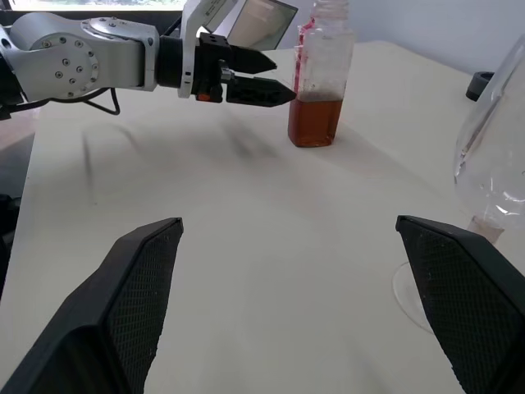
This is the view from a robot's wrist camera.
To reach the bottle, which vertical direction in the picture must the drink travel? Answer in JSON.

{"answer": "up"}

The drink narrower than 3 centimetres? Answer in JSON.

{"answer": false}

